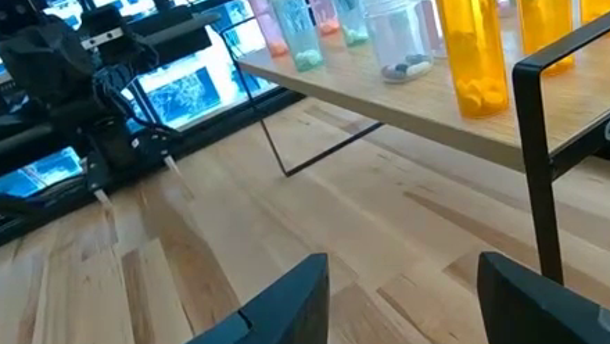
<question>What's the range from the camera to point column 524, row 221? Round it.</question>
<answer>roughly 33 centimeters</answer>
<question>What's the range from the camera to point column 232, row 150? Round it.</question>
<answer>roughly 69 centimeters</answer>
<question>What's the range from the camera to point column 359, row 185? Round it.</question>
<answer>roughly 47 centimeters</answer>
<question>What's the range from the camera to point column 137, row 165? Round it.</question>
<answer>roughly 72 centimeters</answer>
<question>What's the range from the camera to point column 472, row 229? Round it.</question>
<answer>roughly 34 centimeters</answer>
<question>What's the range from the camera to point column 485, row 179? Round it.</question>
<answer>roughly 40 centimeters</answer>
